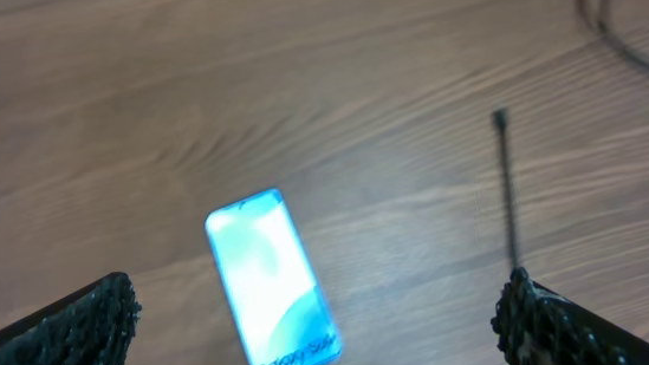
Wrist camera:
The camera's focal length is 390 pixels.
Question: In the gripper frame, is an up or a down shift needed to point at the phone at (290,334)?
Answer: down

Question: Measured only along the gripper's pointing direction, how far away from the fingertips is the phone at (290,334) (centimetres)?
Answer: 15.0

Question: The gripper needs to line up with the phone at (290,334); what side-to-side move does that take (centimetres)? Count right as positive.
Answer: -2.7

